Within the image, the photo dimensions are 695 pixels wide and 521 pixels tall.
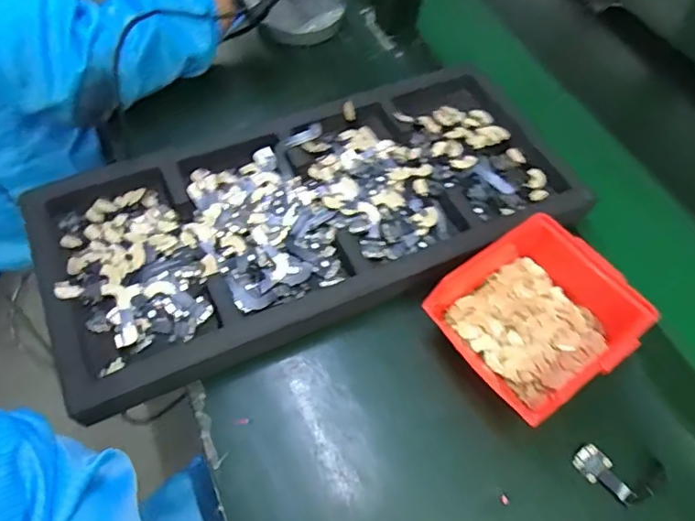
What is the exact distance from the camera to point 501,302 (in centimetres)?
45.0

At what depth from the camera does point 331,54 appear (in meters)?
0.644

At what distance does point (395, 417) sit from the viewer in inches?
16.26

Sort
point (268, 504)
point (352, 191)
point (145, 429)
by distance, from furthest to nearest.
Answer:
point (145, 429) → point (352, 191) → point (268, 504)

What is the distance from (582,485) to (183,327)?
1.080 feet

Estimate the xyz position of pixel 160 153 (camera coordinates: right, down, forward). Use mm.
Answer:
(-177, -102, 499)

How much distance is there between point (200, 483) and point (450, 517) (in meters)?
0.300

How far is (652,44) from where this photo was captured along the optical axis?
2.419ft

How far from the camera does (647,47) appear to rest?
743mm

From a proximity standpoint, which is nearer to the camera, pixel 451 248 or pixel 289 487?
pixel 289 487

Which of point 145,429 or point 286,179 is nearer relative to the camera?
point 286,179

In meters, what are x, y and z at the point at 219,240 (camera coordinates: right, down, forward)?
(-0.114, -0.018, 0.469)

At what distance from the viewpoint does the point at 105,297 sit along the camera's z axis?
0.433 m

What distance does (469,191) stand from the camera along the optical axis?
51.4 cm

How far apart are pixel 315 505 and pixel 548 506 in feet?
0.551

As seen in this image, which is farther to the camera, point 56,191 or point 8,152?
point 8,152

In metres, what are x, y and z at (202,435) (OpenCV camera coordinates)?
(-0.108, 0.131, 0.393)

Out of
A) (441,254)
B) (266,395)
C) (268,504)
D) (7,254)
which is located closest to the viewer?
(268,504)

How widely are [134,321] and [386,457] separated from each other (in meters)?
0.225

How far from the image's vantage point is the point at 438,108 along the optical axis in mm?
579

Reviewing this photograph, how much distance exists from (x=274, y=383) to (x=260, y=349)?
0.095 feet

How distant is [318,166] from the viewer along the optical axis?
0.521 meters

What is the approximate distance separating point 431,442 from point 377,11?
549 millimetres
